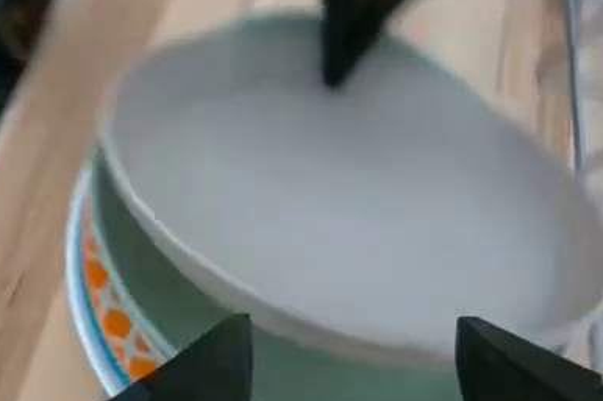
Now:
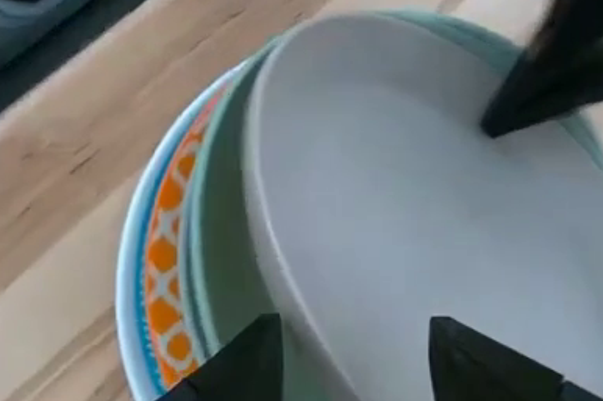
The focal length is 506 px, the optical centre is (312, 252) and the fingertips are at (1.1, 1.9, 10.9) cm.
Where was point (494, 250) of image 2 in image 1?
[381, 176]
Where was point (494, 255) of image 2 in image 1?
[383, 179]
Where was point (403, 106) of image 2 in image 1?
[248, 104]
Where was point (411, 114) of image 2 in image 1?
[258, 107]
